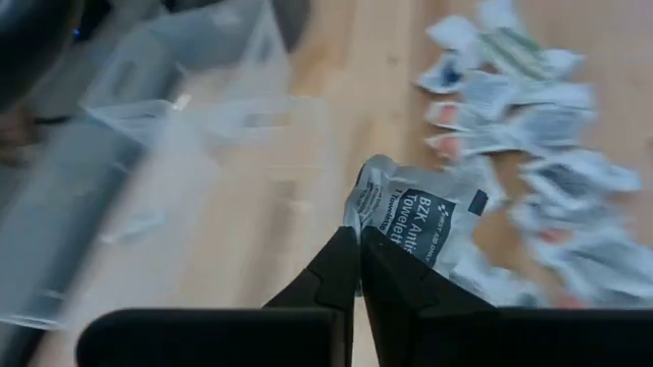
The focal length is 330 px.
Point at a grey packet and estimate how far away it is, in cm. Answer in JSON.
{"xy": [422, 205], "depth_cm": 10.9}
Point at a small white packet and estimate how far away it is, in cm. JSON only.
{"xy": [491, 90], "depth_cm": 28.4}
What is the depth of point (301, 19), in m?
0.42
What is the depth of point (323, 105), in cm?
35.0
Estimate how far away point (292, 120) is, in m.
0.35
